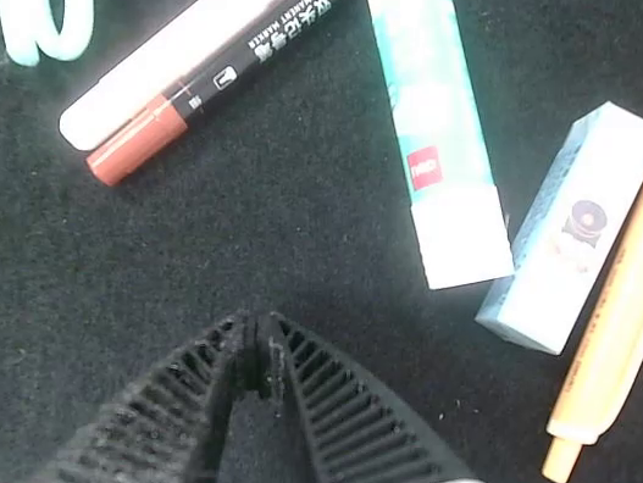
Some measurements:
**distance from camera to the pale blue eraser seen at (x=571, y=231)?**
It's 125 millimetres away.

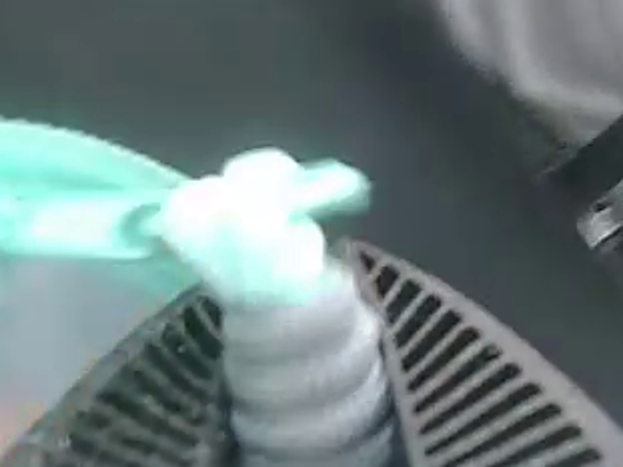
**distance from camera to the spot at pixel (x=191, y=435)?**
It's 104 millimetres away.

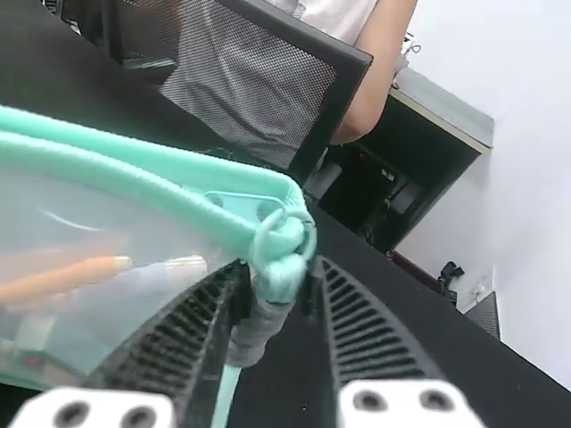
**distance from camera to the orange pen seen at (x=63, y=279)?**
It's 145 millimetres away.

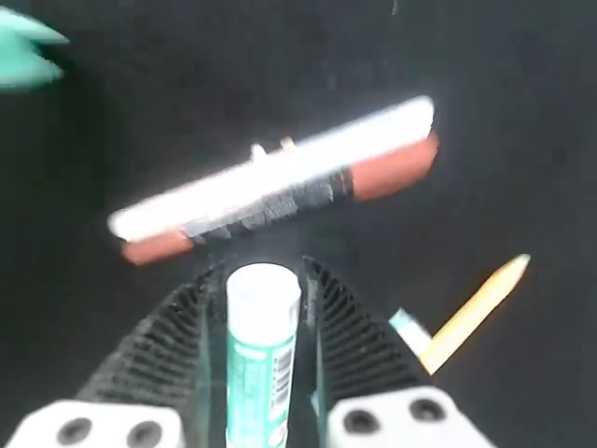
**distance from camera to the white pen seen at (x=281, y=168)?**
It's 183 millimetres away.

